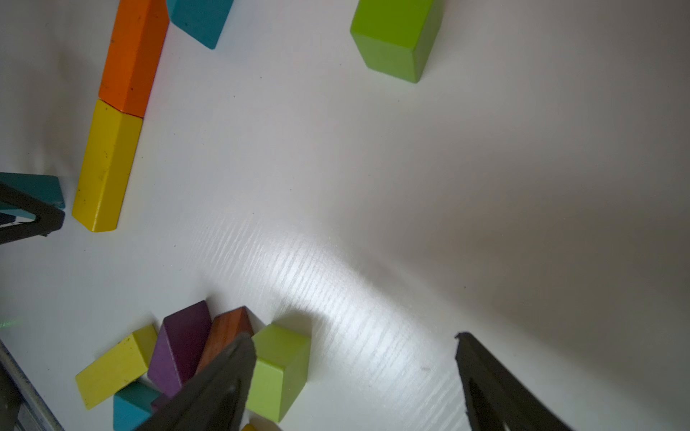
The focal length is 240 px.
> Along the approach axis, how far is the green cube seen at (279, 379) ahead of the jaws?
1.0 centimetres
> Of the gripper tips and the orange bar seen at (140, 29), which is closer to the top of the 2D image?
the orange bar seen at (140, 29)
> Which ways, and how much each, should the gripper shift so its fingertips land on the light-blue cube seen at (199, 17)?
left by 8.9 centimetres / up by 12.1 centimetres / forward by 11.3 centimetres
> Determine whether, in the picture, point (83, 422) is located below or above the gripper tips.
below
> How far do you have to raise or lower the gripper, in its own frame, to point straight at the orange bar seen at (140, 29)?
up by 11.8 centimetres
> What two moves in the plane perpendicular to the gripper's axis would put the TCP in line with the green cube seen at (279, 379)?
left by 3.5 centimetres / down by 3.5 centimetres
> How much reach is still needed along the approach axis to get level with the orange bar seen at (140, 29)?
13.2 centimetres
